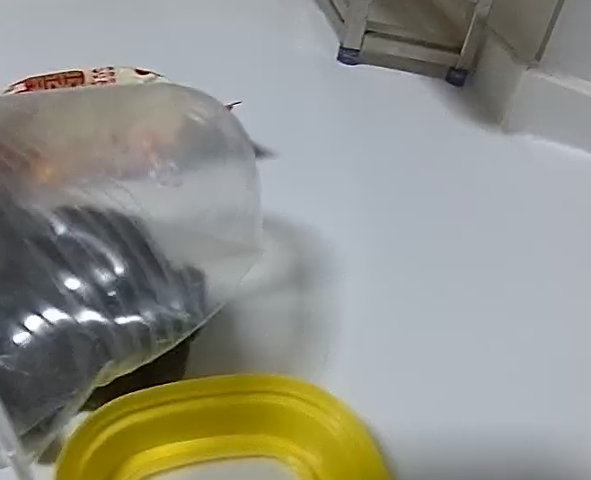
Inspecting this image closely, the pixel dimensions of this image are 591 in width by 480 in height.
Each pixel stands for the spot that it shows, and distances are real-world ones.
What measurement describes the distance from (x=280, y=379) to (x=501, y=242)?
0.431 feet

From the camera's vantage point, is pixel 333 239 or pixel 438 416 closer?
pixel 438 416

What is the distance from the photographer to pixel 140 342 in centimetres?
11.0

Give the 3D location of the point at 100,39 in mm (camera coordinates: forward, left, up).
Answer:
(294, 107, 123)

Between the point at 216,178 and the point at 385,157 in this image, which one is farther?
the point at 385,157

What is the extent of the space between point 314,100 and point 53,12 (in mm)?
195

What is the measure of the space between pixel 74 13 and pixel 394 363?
304 millimetres

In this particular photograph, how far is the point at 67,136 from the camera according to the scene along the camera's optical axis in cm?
10.9

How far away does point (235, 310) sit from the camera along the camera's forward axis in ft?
0.532

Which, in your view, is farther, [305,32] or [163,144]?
[305,32]

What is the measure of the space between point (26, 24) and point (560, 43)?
1.031 feet

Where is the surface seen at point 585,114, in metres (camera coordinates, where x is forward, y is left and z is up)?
(0.292, -0.171, 0.083)

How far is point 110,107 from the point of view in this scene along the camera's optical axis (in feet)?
0.387

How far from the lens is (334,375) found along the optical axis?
0.152m

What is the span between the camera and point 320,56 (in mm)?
316

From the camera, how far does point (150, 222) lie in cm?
11.2

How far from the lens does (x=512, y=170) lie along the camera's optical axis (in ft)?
0.869

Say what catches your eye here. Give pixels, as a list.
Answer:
- clear plastic cup (33,266)
